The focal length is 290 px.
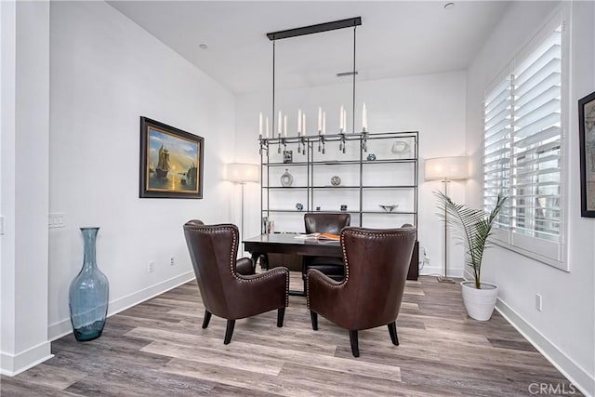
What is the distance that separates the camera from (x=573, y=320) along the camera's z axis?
186 centimetres

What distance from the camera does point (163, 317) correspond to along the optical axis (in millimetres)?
2824

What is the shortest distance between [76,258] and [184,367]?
1440 mm

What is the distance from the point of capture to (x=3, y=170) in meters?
1.90

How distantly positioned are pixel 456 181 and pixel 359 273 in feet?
10.5

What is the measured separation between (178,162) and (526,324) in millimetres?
4038

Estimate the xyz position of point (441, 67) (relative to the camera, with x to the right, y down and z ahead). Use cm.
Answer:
(209, -191, 421)

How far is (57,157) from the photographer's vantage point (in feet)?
7.83

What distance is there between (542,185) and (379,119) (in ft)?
9.17

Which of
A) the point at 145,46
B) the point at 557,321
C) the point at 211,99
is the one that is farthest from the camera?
the point at 211,99

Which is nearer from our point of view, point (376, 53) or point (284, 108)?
point (376, 53)

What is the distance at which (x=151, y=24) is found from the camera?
3168 millimetres

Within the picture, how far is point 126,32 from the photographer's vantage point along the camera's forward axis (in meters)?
3.06

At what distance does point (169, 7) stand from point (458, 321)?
4135mm

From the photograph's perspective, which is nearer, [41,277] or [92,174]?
[41,277]

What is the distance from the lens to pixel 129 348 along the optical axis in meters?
2.23

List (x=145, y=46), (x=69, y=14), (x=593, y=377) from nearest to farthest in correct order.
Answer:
(x=593, y=377) → (x=69, y=14) → (x=145, y=46)

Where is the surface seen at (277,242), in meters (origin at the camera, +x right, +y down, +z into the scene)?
(-0.21, 0.45, 3.00)

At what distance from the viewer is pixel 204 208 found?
4441 millimetres

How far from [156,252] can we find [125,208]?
0.71m

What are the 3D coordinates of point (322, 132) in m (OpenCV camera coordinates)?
(0.28, -0.74, 3.25)

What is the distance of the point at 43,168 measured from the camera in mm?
2057

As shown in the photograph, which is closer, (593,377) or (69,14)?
(593,377)
